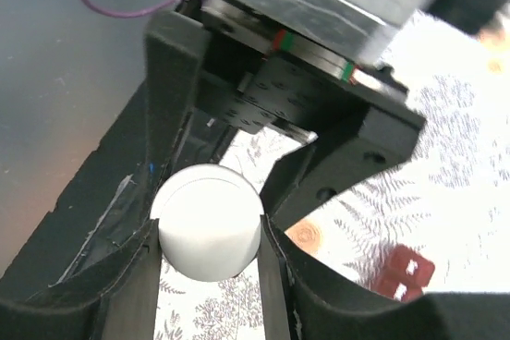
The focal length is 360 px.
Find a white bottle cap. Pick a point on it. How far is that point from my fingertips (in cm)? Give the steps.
Where the fingertips would meet: pixel (211, 227), depth ~ 14.9 cm
White bottle cap: pixel (207, 208), depth ~ 13.5 cm
Forward = object depth - fingertip depth = 13.5 - 14.9 = -1.4 cm
Right of the fingertips ~ -0.1 cm
Down from the fingertips ~ -0.9 cm
Distance = sqrt(forward**2 + right**2 + down**2) = sqrt((-1.4)**2 + (-0.1)**2 + (-0.9)**2) = 1.7 cm
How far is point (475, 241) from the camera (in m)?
0.361
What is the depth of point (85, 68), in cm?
44.6
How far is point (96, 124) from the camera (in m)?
0.418
